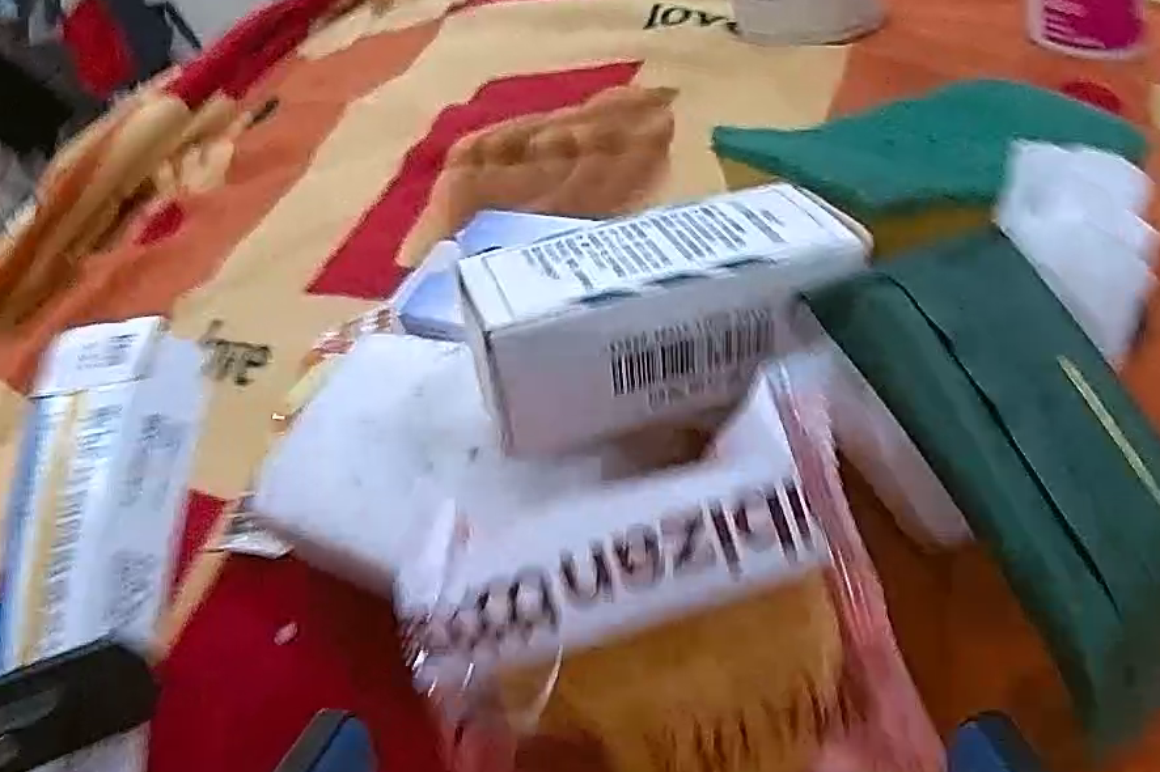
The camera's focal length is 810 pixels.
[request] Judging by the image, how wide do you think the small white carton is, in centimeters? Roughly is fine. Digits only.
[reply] 4
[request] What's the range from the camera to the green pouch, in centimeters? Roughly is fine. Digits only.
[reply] 12
